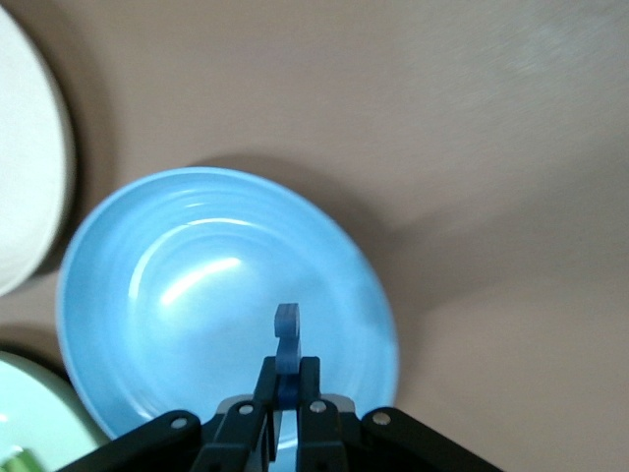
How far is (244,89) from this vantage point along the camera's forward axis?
19.9 centimetres

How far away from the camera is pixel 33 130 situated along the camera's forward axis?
0.223 metres

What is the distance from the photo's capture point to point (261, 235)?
205mm

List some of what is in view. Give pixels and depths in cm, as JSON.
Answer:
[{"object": "small blue letter", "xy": [286, 339], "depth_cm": 14.6}]

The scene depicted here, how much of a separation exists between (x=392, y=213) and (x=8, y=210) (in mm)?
240

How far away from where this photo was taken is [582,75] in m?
0.169

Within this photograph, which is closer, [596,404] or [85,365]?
[596,404]

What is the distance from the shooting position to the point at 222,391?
23.6 centimetres

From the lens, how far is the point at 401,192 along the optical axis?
0.195 m

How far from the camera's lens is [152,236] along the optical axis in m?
0.217

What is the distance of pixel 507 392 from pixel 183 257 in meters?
0.196

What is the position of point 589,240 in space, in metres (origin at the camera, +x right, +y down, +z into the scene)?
(0.132, 0.001, 0.183)

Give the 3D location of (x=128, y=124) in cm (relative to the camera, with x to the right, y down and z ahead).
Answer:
(-10.8, -6.5, 21.6)

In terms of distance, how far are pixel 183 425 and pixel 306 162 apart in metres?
0.136

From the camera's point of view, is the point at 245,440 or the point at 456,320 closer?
the point at 245,440

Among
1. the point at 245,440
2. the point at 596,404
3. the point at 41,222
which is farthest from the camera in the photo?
the point at 41,222

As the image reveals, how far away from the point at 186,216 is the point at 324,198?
0.253 ft

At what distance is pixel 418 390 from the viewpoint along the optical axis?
0.217m
